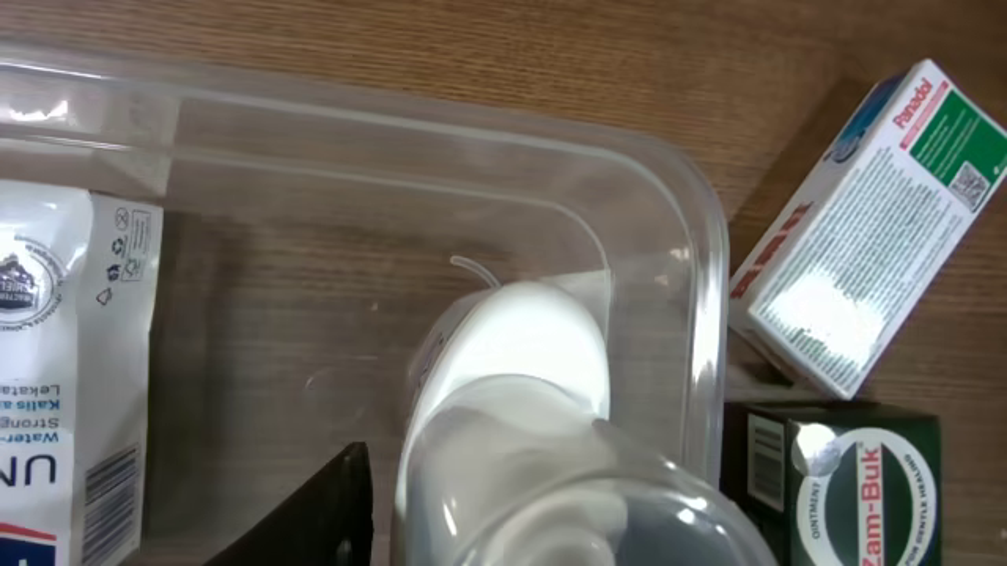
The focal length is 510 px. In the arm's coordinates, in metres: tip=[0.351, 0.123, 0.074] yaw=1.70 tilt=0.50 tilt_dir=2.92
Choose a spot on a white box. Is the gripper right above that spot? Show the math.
White box: pixel (79, 236)
Spot straight below the gripper: (452, 389)
Error right in the picture ≈ -0.094 m
Error up in the picture ≈ 0.046 m
Picture right, in the arm's axes = (cos(yaw), sin(yaw)) = (cos(1.70), sin(1.70)) = (-0.129, 0.992)
Picture up, in the arm's axes = (-sin(yaw), cos(yaw)) = (-0.992, -0.129)
Move = error right × picture right + error up × picture up = -0.094 × (-0.129, 0.992) + 0.046 × (-0.992, -0.129) = (-0.034, -0.099) m
Goal = tip + move = (0.351, 0.123) + (-0.034, -0.099) = (0.317, 0.024) m
Length of the move = √((-0.034)² + (-0.099)²) = 0.105 m
Lined up (within 0.02 m)? 0.105 ≥ 0.02, so no
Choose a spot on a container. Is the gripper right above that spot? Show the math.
Container: pixel (331, 186)
Spot straight below the gripper: (452, 389)
Error right in the picture ≈ -0.043 m
Error up in the picture ≈ 0.071 m
Picture right, in the arm's axes = (cos(yaw), sin(yaw)) = (cos(1.70), sin(1.70)) = (-0.129, 0.992)
Picture up, in the arm's axes = (-sin(yaw), cos(yaw)) = (-0.992, -0.129)
Move = error right × picture right + error up × picture up = -0.043 × (-0.129, 0.992) + 0.071 × (-0.992, -0.129) = (-0.065, -0.052) m
Goal = tip + move = (0.351, 0.123) + (-0.065, -0.052) = (0.286, 0.071) m
Length of the move = √((-0.065)² + (-0.052)²) = 0.083 m
Lined up (within 0.02 m)? 0.083 ≥ 0.02, so no
